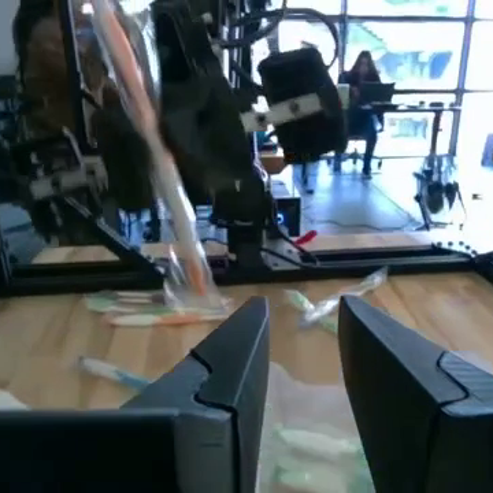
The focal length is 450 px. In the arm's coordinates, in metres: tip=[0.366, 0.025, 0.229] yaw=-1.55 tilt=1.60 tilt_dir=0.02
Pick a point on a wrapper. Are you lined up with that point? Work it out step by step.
Wrapper: at (122, 22)
Spot straight below the gripper: below the image
Gap right in the image ≈ -0.088 m
Gap up in the image ≈ 0.169 m
Image right, in the arm's axes = (cos(yaw), sin(yaw)) = (cos(-1.55), sin(-1.55)) = (0.021, -1.000)
Image up, in the arm's axes = (-sin(yaw), cos(yaw)) = (1.000, 0.021)
Move = gap right × image right + gap up × image up = -0.088 × (0.021, -1.000) + 0.169 × (1.000, 0.021) = (0.167, 0.092) m
Goal = tip + move = (0.366, 0.025) + (0.167, 0.092) = (0.533, 0.117) m
Length of the move = √(0.167² + 0.092²) = 0.191 m
Lined up (within 0.02 m)? 0.191 ≥ 0.02, so no
